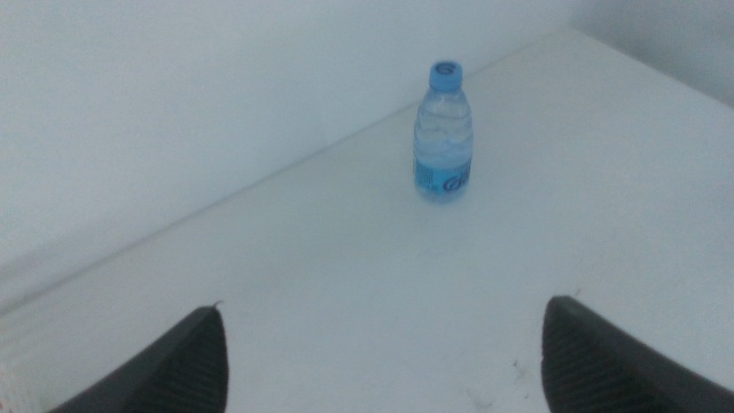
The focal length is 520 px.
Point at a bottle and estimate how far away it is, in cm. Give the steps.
Pixel: (444, 135)
Edges: (414, 131), (471, 131)
Size in the image = 471 - 414 = 57 px
True size ≈ 6.0 cm
Distance = focal length × true size / size in the image = 520 × 6.0 / 57 = 54.7 cm
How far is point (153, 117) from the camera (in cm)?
52.2
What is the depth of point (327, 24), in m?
0.571
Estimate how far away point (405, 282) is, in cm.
54.4
